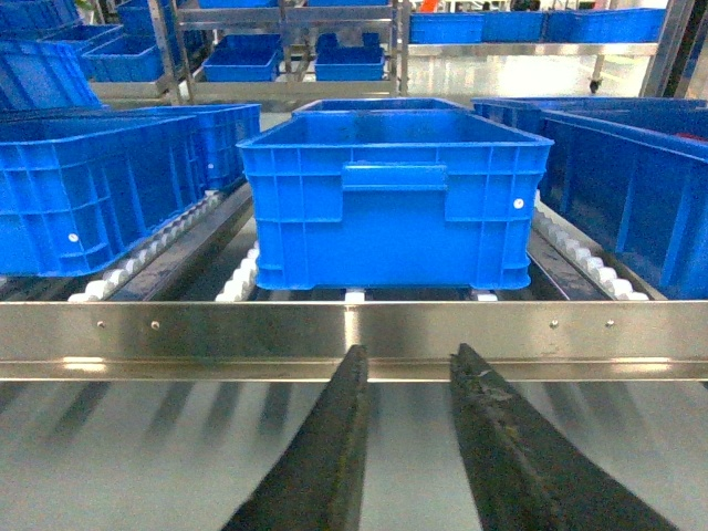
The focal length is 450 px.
Forward gap along the approach axis between gripper tips and the blue crate, in cm? Reply in plain English.
About 36.4cm along the axis.

